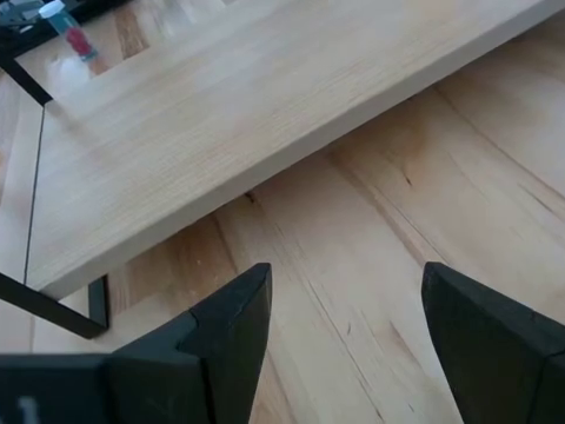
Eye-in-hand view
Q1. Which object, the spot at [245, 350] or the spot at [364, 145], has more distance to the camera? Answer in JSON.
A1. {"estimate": "spot at [364, 145]"}

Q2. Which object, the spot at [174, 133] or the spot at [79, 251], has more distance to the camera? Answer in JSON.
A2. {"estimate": "spot at [174, 133]"}

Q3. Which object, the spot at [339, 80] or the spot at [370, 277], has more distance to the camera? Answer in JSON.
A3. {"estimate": "spot at [339, 80]"}

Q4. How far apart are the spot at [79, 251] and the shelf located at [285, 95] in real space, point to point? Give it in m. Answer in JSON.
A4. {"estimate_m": 0.132}

